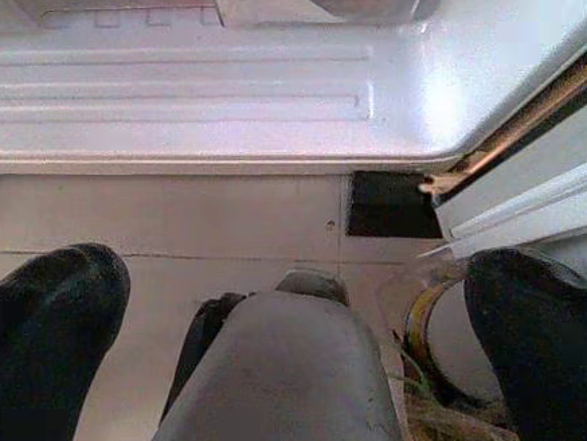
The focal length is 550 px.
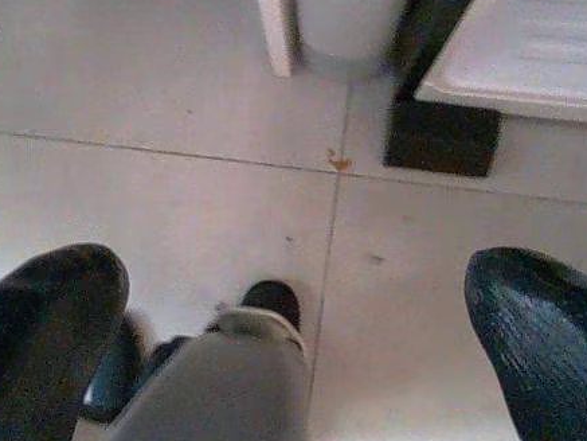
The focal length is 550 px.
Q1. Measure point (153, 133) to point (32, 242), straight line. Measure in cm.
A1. 19.4

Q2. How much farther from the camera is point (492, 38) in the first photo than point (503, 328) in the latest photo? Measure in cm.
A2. 28.3

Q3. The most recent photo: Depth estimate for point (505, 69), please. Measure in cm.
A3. 53.2

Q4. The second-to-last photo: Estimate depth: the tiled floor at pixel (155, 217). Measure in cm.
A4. 56.2

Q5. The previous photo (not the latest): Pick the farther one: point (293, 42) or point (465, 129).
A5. point (293, 42)

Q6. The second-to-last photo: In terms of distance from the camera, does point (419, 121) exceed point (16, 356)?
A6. yes

